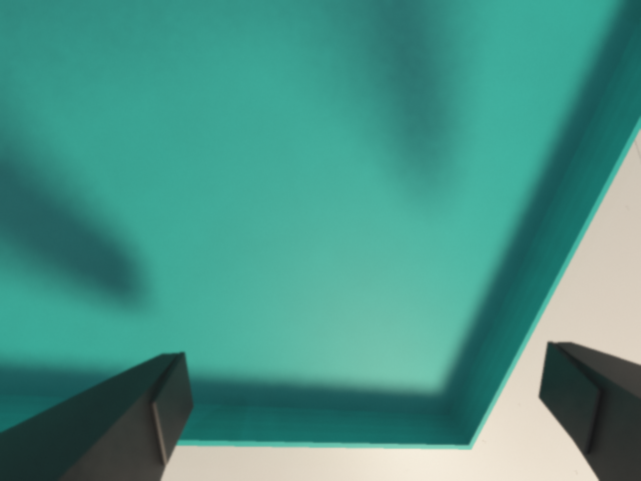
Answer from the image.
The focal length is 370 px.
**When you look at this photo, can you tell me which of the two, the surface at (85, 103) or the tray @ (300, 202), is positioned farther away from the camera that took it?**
The tray @ (300, 202)

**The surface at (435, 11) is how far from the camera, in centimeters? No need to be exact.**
~10 cm

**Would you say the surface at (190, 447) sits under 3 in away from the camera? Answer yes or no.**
No

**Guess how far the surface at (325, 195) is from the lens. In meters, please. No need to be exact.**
~0.11 m

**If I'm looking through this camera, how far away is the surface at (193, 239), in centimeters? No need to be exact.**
~11 cm

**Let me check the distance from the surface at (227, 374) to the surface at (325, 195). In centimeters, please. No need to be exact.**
~7 cm

